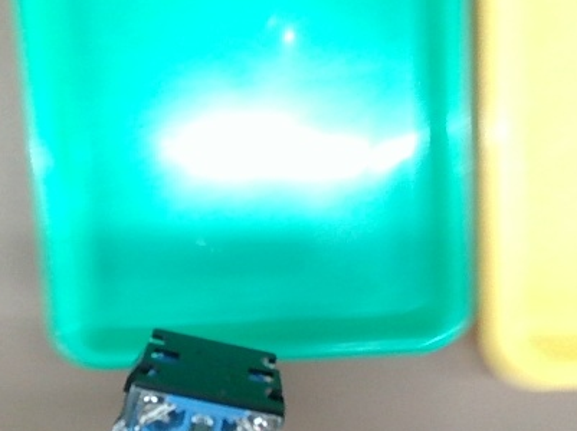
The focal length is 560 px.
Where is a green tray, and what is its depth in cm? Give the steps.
Pixel: (248, 86)
Edge pixels: (29, 144), (469, 139)
Apparent span = √((469 − 29)² + (144 − 139)²) = 440 px
True span ≈ 25.6 cm
Depth = focal length × true span / apparent span = 560 × 25.6 / 440 = 32.6 cm
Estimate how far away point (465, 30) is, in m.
0.310
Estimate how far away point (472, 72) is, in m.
0.316
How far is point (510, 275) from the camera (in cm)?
33.1
